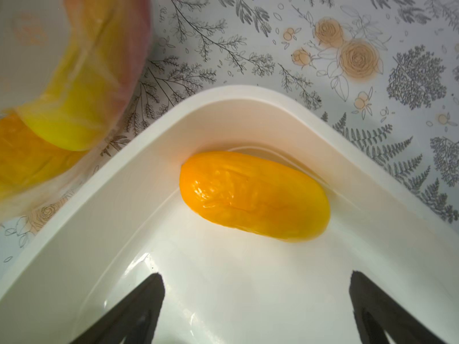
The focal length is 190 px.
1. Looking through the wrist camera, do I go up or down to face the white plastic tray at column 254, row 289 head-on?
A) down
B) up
A)
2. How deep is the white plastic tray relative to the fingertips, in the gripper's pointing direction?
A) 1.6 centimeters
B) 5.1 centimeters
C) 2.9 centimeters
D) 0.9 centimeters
B)
